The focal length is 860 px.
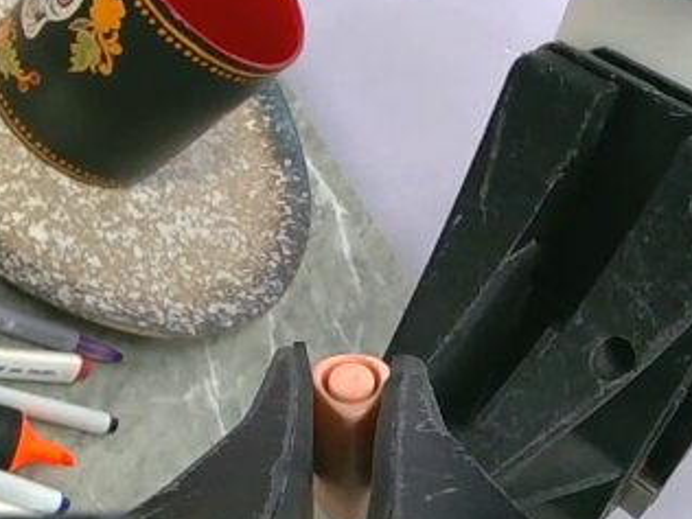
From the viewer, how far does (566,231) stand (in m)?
0.18

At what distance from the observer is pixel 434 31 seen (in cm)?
61.0

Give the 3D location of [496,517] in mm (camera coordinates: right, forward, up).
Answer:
(14, 79, -24)

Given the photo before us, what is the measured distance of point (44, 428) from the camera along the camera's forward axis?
0.36 meters

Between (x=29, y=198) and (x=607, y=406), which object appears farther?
(x=29, y=198)

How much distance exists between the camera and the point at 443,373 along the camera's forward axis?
17.3cm

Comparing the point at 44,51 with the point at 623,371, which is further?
the point at 44,51

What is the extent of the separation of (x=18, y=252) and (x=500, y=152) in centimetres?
26.7

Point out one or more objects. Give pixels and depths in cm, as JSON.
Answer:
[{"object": "cup", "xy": [139, 14], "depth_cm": 35.0}, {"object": "peach cap", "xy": [351, 390], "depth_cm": 12.3}]

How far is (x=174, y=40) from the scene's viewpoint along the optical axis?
1.160 ft

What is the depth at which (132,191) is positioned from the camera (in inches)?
17.61

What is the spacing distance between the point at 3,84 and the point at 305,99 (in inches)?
11.93

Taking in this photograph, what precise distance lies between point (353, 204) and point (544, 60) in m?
0.44

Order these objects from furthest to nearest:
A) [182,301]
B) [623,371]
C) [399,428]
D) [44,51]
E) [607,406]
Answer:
[182,301] > [44,51] > [607,406] > [623,371] > [399,428]

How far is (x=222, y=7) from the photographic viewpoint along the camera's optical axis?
0.43 m

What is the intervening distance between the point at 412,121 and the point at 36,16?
0.32 meters

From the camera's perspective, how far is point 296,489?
0.292ft

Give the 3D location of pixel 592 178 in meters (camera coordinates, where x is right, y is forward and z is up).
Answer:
(0.051, 0.176, 0.017)
